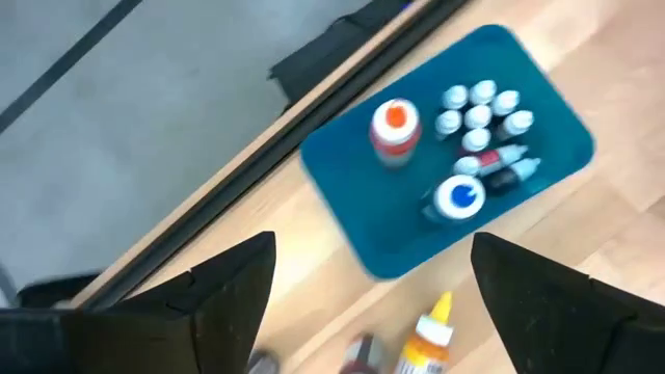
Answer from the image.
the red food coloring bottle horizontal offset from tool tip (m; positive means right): 0.03
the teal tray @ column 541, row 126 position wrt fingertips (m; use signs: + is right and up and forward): (0.15, 0.01, 0.17)
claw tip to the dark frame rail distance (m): 0.23
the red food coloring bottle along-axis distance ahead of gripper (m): 0.13
